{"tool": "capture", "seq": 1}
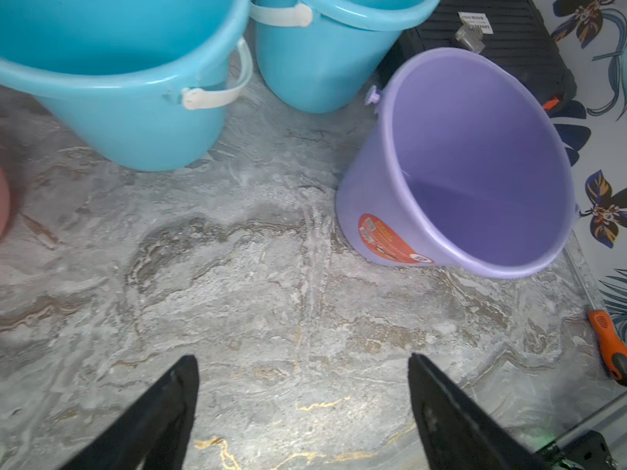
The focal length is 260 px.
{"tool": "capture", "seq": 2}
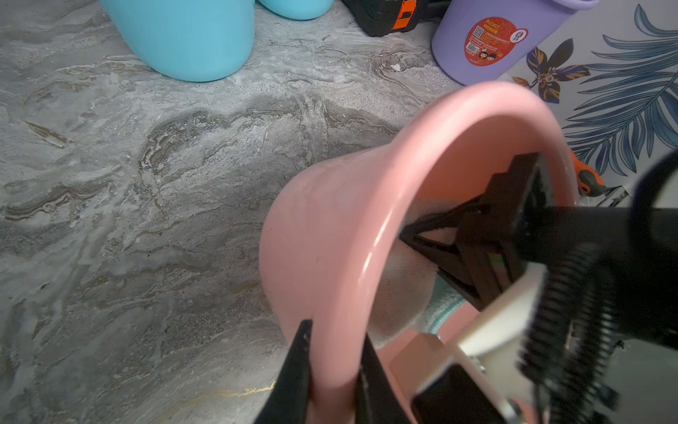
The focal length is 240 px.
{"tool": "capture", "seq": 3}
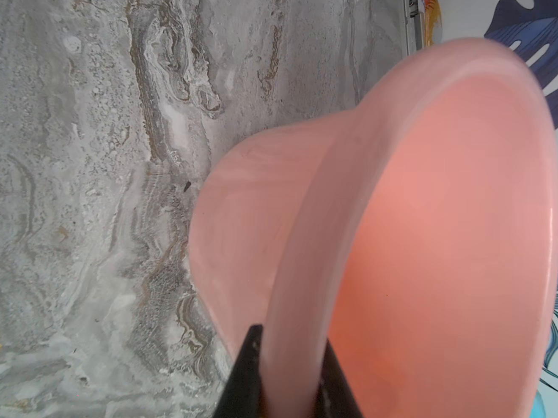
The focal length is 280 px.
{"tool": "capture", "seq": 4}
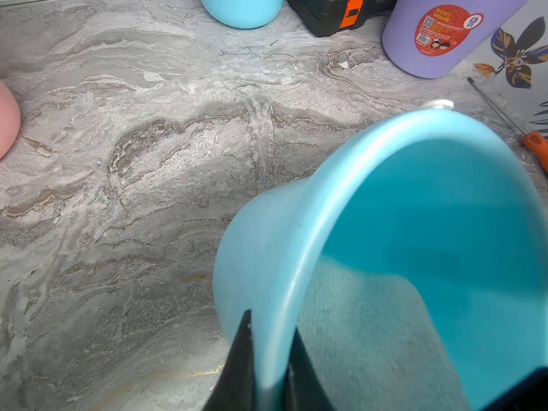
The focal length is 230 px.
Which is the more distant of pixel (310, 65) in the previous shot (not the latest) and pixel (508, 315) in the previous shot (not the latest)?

pixel (310, 65) in the previous shot (not the latest)

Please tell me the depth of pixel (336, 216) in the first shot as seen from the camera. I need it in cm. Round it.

roughly 35 centimeters

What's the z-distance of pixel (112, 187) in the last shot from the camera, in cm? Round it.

roughly 28 centimeters

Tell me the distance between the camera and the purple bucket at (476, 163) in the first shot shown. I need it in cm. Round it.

roughly 31 centimeters

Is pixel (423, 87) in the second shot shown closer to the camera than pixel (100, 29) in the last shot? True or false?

false

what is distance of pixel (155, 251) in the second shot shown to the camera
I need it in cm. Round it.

roughly 24 centimeters

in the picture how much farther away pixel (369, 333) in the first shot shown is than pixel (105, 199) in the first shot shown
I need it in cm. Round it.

roughly 8 centimeters

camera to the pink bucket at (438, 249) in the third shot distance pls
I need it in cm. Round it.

roughly 21 centimeters

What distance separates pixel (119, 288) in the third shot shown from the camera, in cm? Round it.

roughly 21 centimeters

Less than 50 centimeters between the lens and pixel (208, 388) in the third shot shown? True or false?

true

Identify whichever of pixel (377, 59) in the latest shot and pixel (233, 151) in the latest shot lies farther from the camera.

pixel (377, 59) in the latest shot

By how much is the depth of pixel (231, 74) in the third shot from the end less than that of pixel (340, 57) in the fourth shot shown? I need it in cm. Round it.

5 centimeters

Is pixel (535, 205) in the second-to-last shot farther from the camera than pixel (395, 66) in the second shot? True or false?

false

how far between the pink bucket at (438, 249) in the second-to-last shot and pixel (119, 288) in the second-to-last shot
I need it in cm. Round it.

roughly 23 centimeters

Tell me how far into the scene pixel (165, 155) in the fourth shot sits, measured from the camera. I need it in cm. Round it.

roughly 29 centimeters

